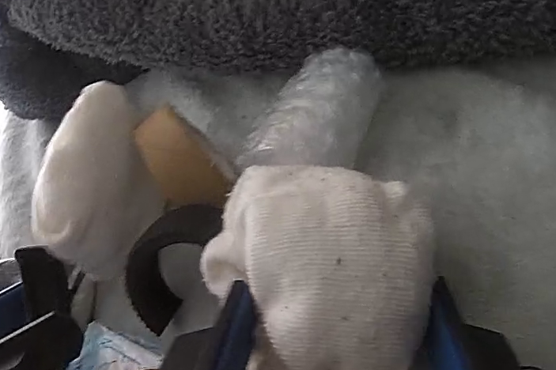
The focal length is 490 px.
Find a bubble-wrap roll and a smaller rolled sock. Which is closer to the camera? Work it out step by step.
Bubble-wrap roll: at (316, 114), depth ≈ 15.7 cm
Smaller rolled sock: at (332, 288), depth ≈ 10.1 cm
Compare the depths: 10.1 < 15.7
Closer to the camera: smaller rolled sock
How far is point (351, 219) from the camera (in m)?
0.11
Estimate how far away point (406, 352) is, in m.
0.10
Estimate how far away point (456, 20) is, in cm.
15.7
